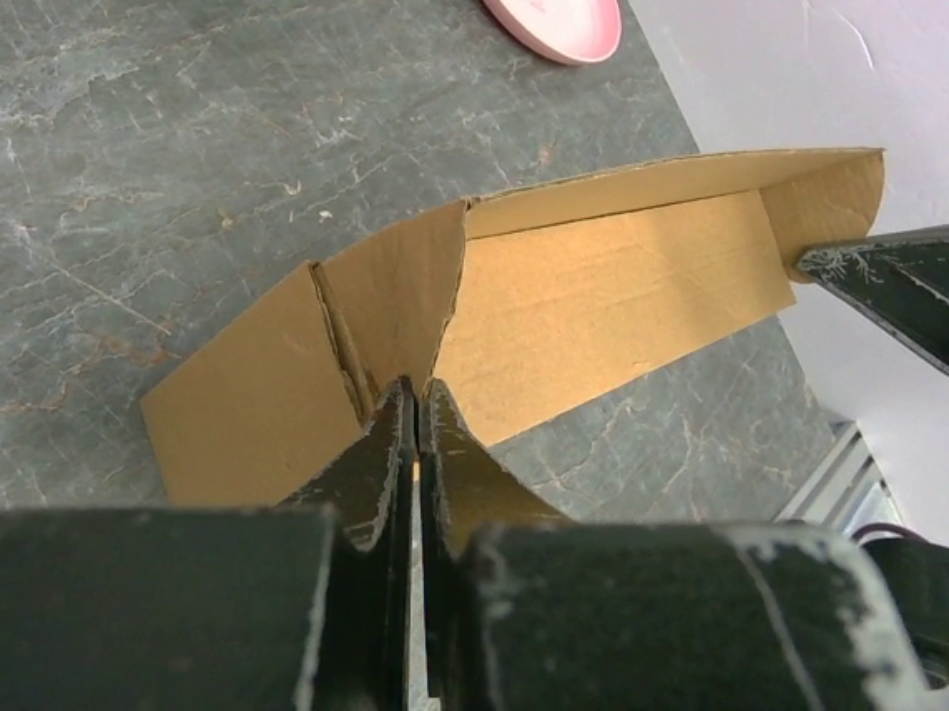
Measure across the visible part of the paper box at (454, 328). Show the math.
Physical size ~ 34.6 cm
Edges: (147, 431), (881, 187)
Size in the image = sqrt((881 - 147)**2 + (431 - 187)**2) = 773 px
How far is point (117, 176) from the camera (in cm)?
32.8
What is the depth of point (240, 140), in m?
0.377
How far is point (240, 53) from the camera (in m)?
0.397
